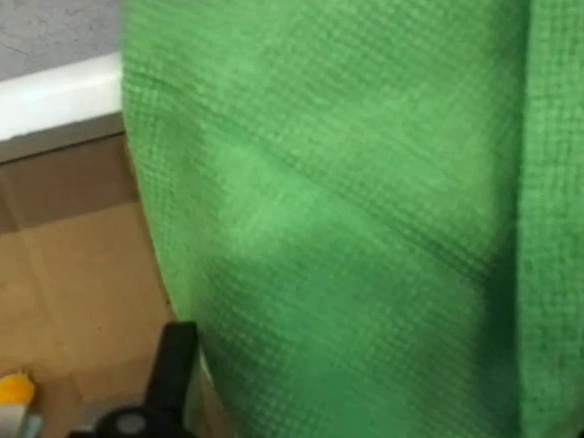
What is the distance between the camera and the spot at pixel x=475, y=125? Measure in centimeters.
approx. 14.8 cm
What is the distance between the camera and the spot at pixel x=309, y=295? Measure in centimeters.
approx. 14.7 cm
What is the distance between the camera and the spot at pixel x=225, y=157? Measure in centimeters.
approx. 14.7 cm
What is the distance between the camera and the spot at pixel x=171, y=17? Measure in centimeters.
approx. 14.7 cm
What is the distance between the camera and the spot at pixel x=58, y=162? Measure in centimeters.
approx. 23.4 cm
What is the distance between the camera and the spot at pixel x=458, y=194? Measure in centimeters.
approx. 14.8 cm
